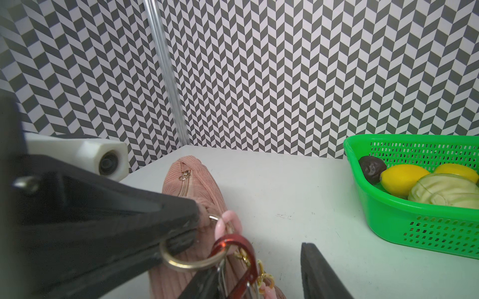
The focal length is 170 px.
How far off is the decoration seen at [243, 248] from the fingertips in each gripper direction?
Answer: 0.004 m left / 0.005 m up / 0.003 m back
